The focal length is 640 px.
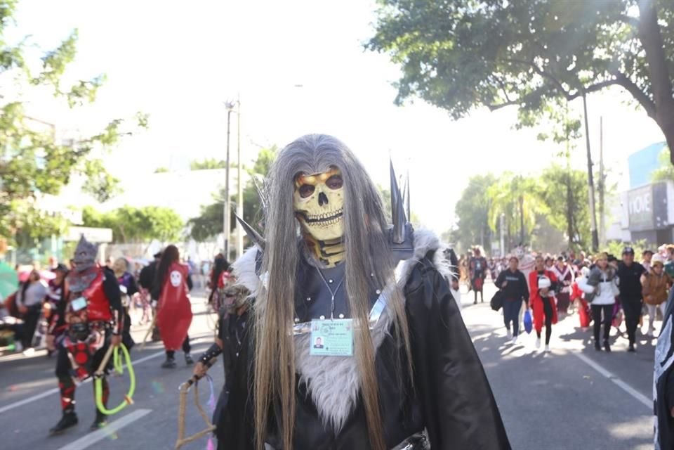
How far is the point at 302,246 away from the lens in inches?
91.0

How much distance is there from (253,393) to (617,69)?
484 inches

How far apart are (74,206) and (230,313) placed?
796 inches

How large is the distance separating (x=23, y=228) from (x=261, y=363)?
474 inches

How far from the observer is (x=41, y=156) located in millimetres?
12195

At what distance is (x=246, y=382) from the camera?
221 cm

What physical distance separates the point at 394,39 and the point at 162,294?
22.5 ft

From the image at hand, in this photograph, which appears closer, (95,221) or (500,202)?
(95,221)

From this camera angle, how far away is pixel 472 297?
84.5ft

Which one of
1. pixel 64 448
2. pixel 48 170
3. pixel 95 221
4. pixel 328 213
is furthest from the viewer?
pixel 95 221

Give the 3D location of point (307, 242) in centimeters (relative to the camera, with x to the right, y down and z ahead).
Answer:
(-11, 6, 232)

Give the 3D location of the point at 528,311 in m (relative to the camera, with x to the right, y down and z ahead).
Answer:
(3.76, 1.70, 12.54)

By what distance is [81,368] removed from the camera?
247 inches

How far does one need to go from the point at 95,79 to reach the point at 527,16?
807cm

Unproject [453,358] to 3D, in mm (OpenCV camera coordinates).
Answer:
(353, 404, 1938)

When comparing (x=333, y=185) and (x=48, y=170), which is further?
(x=48, y=170)

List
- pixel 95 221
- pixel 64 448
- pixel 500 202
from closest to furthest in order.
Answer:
pixel 64 448, pixel 95 221, pixel 500 202

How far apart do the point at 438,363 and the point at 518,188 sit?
44687 mm

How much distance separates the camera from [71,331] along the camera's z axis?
6289mm

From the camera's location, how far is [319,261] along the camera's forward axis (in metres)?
2.27

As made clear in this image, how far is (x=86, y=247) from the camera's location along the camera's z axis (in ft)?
21.6

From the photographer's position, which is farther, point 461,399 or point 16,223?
point 16,223

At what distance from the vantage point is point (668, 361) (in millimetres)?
3168
